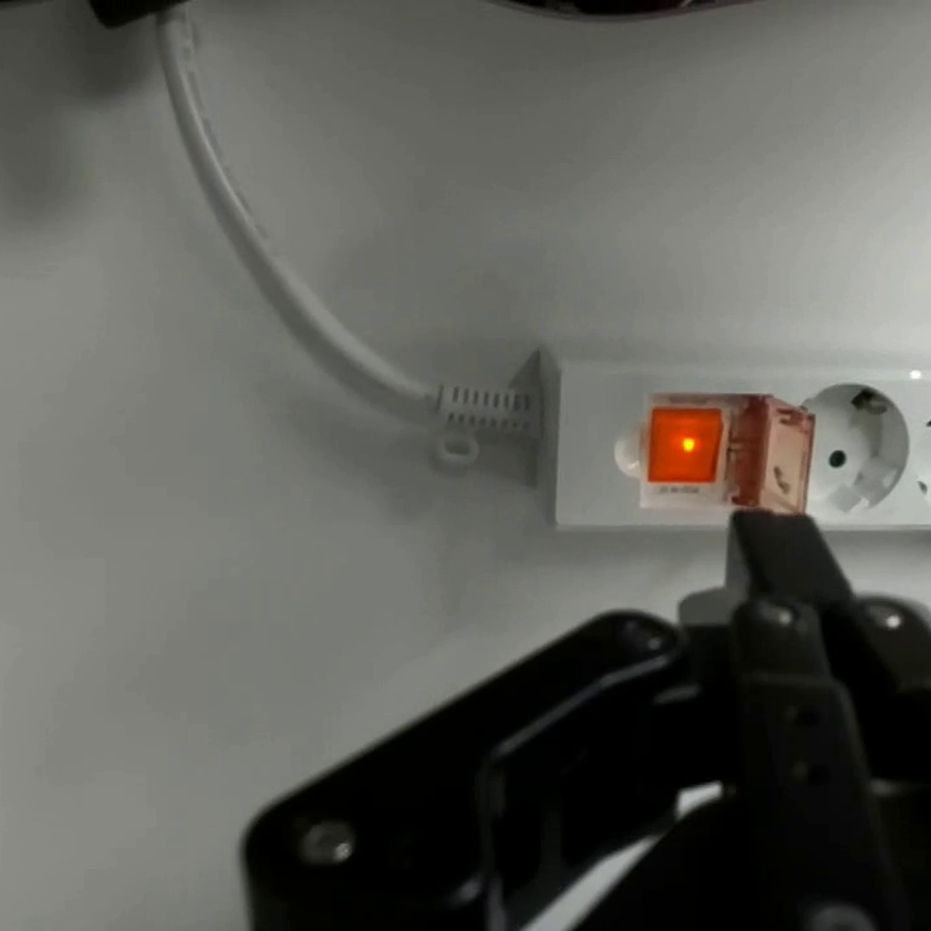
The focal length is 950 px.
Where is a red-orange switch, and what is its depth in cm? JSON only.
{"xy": [684, 428], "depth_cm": 26.3}
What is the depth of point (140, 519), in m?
0.283
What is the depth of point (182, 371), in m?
0.274
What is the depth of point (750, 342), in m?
0.298
